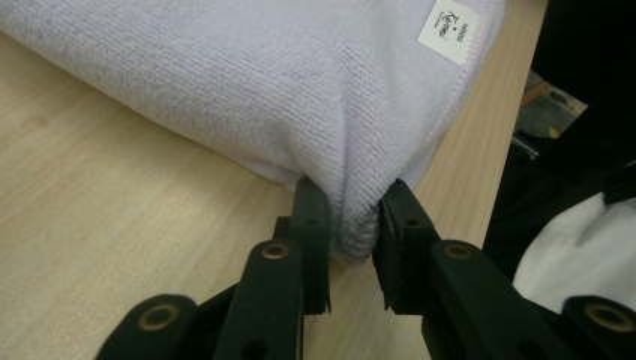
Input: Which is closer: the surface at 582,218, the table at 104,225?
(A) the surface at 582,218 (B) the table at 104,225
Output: B
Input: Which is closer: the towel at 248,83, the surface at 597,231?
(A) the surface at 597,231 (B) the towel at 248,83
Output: B
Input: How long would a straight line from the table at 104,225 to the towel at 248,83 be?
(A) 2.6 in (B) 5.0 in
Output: A
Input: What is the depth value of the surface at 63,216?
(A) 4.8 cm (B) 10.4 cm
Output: B
